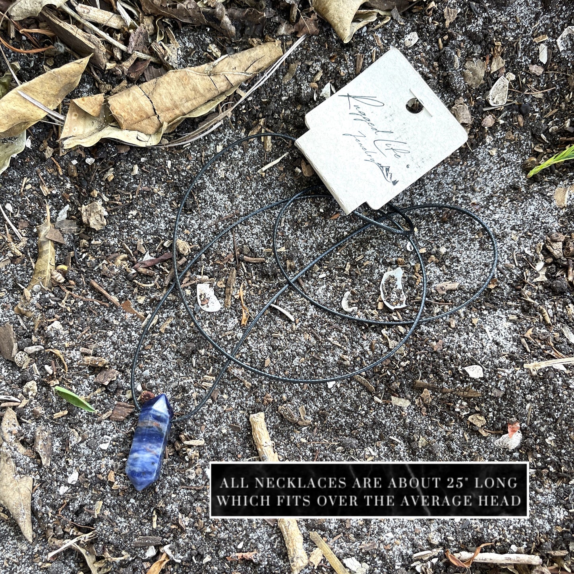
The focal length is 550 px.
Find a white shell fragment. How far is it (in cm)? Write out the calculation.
Position in the image: (393, 289)
Edges: (392, 270), (394, 309)
Apparent size = sqrt((394 - 392)^2 + (309 - 270)^2) = 39 px
True size ≈ 1.7 cm
Depth = focal length * true size / apparent size = 550 * 1.7 / 39 = 24.0 cm
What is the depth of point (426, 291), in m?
0.237
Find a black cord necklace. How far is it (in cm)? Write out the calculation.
Position in the image: (161, 405)
Edges: (126, 462), (445, 204)
Apparent size = sqrt((445 - 126)^2 + (462 - 204)^2) = 410 px
True size ≈ 17.1 cm
Depth = focal length * true size / apparent size = 550 * 17.1 / 410 = 22.9 cm
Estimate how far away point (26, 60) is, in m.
0.216
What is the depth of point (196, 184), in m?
0.234
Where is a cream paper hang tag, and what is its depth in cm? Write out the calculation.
Position in the image: (379, 134)
Edges: (319, 176), (433, 93)
Apparent size = sqrt((433 - 319)^2 + (176 - 93)^2) = 141 px
True size ≈ 5.8 cm
Depth = focal length * true size / apparent size = 550 * 5.8 / 141 = 22.6 cm
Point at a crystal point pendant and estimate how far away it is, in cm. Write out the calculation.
Position in the image: (149, 442)
Edges: (137, 489), (161, 394)
Apparent size = sqrt((161 - 137)^2 + (489 - 394)^2) = 98 px
True size ≈ 3.9 cm
Depth = focal length * true size / apparent size = 550 * 3.9 / 98 = 21.9 cm
